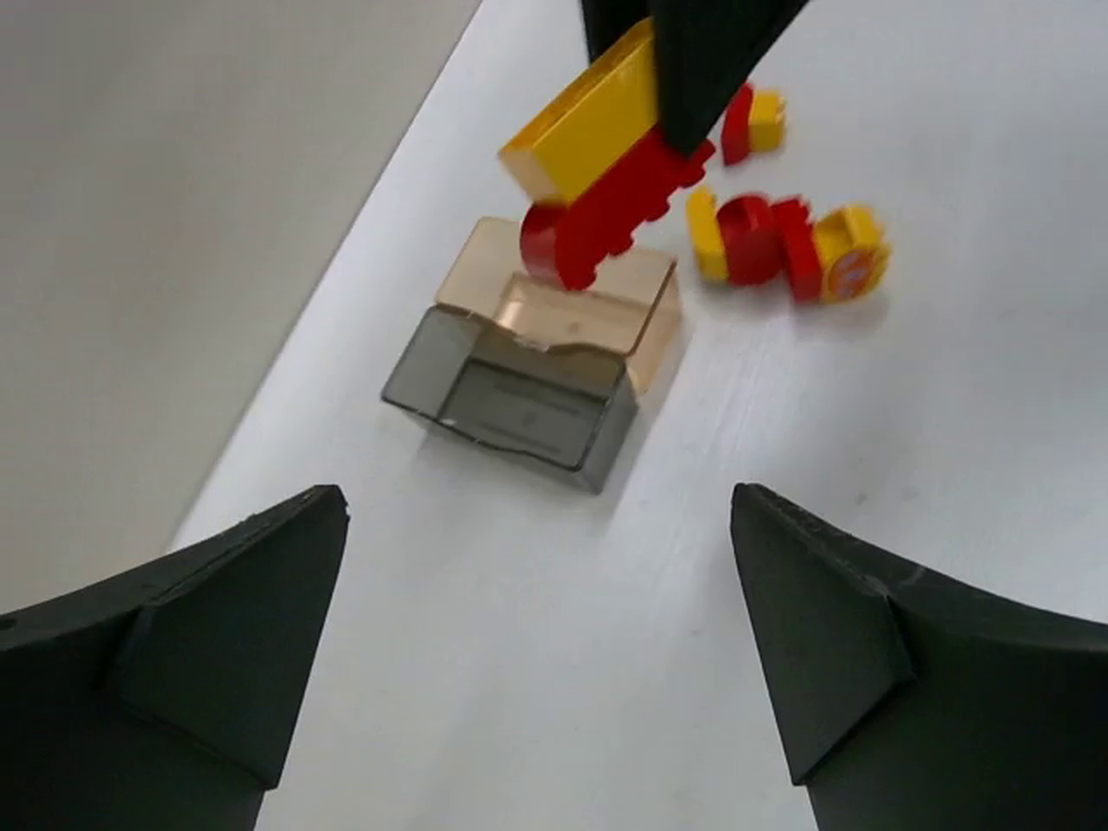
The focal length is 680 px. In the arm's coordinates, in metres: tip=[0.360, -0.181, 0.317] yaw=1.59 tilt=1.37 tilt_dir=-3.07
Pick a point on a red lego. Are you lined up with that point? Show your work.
Red lego: at (566, 241)
Spot straight below the gripper: (684, 672)
Gap right in the picture ≈ 0.005 m (measured parallel to the ground, though from here the point appears left of the landing spot)
Gap up in the picture ≈ 0.086 m
Picture right, in the arm's axes = (cos(yaw), sin(yaw)) = (cos(1.59), sin(1.59)) = (-0.019, 1.000)
Picture up, in the arm's axes = (-sin(yaw), cos(yaw)) = (-1.000, -0.019)
Move = gap right × picture right + gap up × picture up = 0.005 × (-0.019, 1.000) + 0.086 × (-1.000, -0.019) = (-0.086, 0.003) m
New position = tip + move = (0.360, -0.181) + (-0.086, 0.003) = (0.274, -0.178) m
Distance to move = √((-0.086)² + 0.003²) = 0.086 m
Lined up (within 0.02 m)? 0.086 ≥ 0.02, so no
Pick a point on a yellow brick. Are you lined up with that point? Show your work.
Yellow brick: at (601, 113)
Spot straight below the gripper: (684, 672)
Gap right in the picture ≈ 0.021 m (measured parallel to the ground, though from here the point appears left of the landing spot)
Gap up in the picture ≈ 0.109 m
Picture right, in the arm's axes = (cos(yaw), sin(yaw)) = (cos(1.59), sin(1.59)) = (-0.019, 1.000)
Picture up, in the arm's axes = (-sin(yaw), cos(yaw)) = (-1.000, -0.019)
Move = gap right × picture right + gap up × picture up = 0.021 × (-0.019, 1.000) + 0.109 × (-1.000, -0.019) = (-0.109, 0.019) m
New position = tip + move = (0.360, -0.181) + (-0.109, 0.019) = (0.251, -0.162) m
Distance to move = √((-0.109)² + 0.019²) = 0.111 m
Lined up (within 0.02 m)? 0.111 ≥ 0.02, so no
